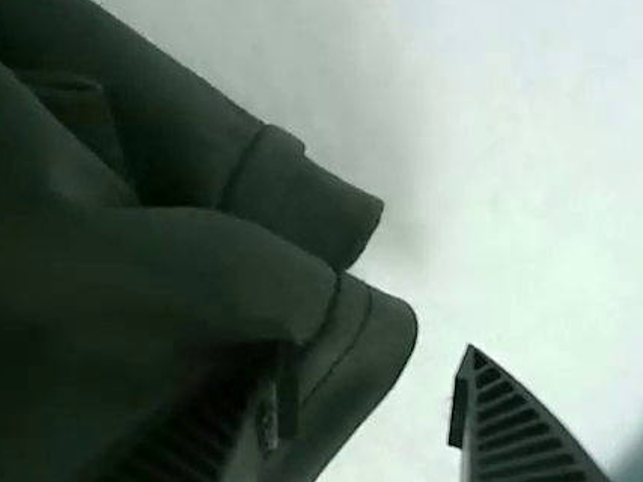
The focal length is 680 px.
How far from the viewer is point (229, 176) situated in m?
0.125

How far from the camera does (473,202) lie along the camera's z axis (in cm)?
13.9

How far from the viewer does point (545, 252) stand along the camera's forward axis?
0.142 m

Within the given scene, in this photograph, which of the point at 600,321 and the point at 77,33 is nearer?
the point at 77,33

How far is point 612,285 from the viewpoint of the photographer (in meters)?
0.145

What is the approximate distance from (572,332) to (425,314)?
3.3 cm

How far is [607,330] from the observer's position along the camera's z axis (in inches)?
5.82

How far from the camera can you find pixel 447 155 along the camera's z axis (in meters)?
0.136

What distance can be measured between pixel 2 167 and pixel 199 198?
1.28 inches

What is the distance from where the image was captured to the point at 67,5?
121 mm

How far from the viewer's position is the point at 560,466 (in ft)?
0.309

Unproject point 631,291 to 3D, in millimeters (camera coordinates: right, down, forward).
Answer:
(67, 11, 145)

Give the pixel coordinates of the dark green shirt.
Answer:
[30, 256]

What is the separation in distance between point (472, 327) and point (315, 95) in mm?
60

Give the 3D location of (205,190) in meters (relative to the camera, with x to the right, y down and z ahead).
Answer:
(-0.021, -0.009, 0.125)

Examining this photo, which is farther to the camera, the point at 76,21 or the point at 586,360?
the point at 586,360

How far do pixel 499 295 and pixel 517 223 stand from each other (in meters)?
0.016
